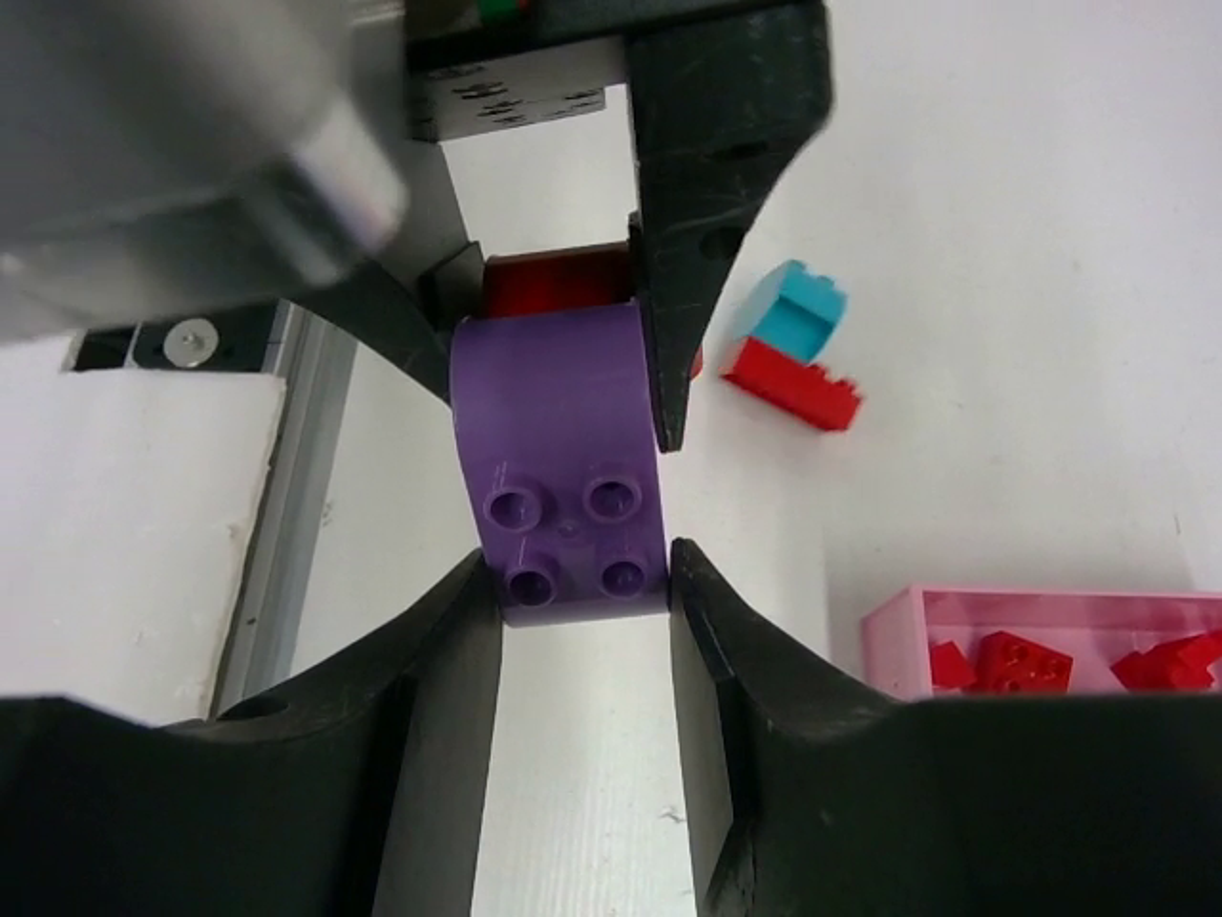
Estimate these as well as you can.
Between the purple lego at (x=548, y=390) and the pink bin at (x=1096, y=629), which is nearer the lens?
purple lego
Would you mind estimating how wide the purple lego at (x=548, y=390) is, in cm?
3.1
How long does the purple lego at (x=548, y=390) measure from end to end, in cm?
5.6
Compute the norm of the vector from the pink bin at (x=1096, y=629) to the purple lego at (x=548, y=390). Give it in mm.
336
